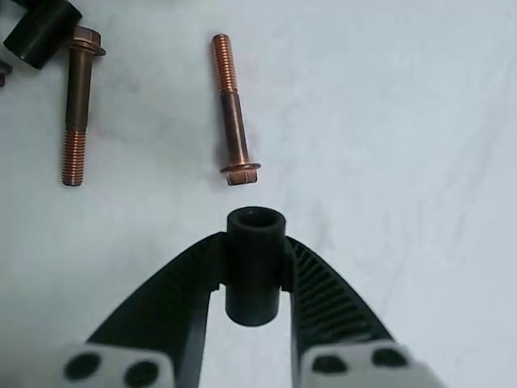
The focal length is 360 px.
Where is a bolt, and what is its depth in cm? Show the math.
Position in the image: (232, 112)
Opposite edges: (230, 41), (241, 184)
Apparent size = √((241 - 230)² + (184 - 41)²) = 143 px
True size ≈ 7.2 cm
Depth = focal length × true size / apparent size = 360 × 7.2 / 143 = 18.1 cm
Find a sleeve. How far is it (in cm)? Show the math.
Position in the image: (255, 271)
Opposite edges: (254, 326), (259, 206)
Apparent size = √((259 - 254)² + (326 - 206)²) = 120 px
True size ≈ 4.4 cm
Depth = focal length × true size / apparent size = 360 × 4.4 / 120 = 13.2 cm
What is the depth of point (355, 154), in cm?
19.6
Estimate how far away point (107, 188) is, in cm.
18.7
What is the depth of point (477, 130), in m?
0.200
